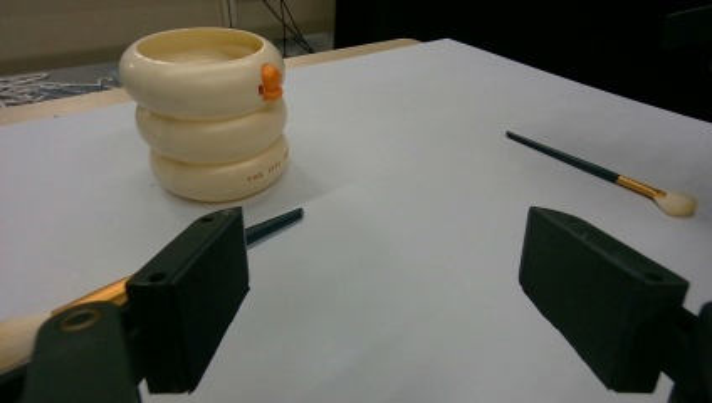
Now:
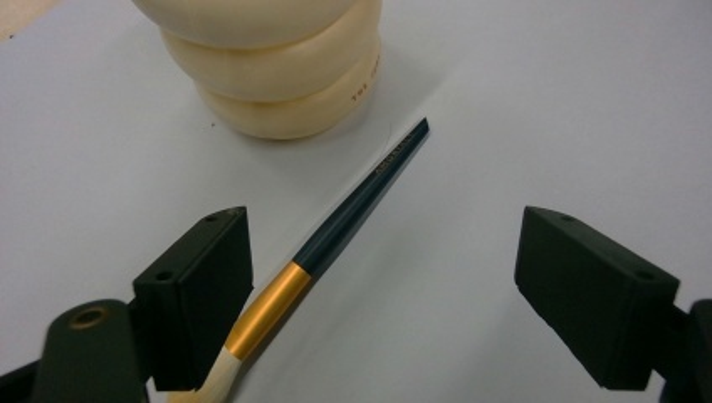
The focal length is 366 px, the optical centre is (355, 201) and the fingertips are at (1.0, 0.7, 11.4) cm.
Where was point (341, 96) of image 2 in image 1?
[240, 175]
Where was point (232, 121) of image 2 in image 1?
[162, 178]
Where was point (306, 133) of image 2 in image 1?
[211, 198]
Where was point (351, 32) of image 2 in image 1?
[256, 128]
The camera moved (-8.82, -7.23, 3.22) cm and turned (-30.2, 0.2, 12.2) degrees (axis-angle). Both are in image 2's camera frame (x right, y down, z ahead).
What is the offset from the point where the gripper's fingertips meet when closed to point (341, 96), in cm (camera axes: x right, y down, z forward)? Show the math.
Same point in image 1: (240, 175)
Lens distortion: small
With the camera's turn undone = (240, 175) rotated by (30.2, -0.2, -12.2) degrees = (191, -13)
Parallax in x = 191 - 341 = -150 px
Pixels from centre = 191 - 355 = -164 px
Depth = (focal length * move right - pixels from centre * move ahead) / parallax = (366 * (-8.82) - (-164) * 3.22) / (-150) = (-3228.12 - (-528.08)) / (-150) = -2700.04 / (-150) = 18.0 cm
Right of the camera = (x - centre x) * depth / focal length = (341 - 355) * 18.0 / 366 = -0.7 cm
Down from the camera = (y - centre y) * depth / focal length = (96 - 201) * 18.0 / 366 = -5.2 cm
From the fingertips = (right, down, depth) - fingertips = (-0.7, -5.2, 18.0) - (1.0, 0.7, 11.4) = (-1.7, -5.9, 6.6) cm
Would the fingertips close on that exact spot? no
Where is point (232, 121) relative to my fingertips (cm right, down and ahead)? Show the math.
Same point in image 1: (162, 178)
Lens distortion: small
With the camera's turn undone = (162, 178) rotated by (30.2, -0.2, -12.2) degrees = (106, 12)
Parallax in x = 106 - 232 = -126 px
Pixels from centre = 106 - 355 = -249 px
Depth = (focal length * move right - pixels from centre * move ahead) / parallax = (366 * (-8.82) - (-249) * 3.22) / (-126) = (-3228.12 - (-801.78)) / (-126) = -2426.34 / (-126) = 19.3 cm
Right of the camera = (x - centre x) * depth / focal length = (232 - 355) * 19.3 / 366 = -6.5 cm
Down from the camera = (y - centre y) * depth / focal length = (121 - 201) * 19.3 / 366 = -4.2 cm
From the fingertips = (right, down, depth) - fingertips = (-6.5, -4.2, 19.3) - (1.0, 0.7, 11.4) = (-7.5, -4.9, 7.9) cm
Would the fingertips close on that exact spot? no
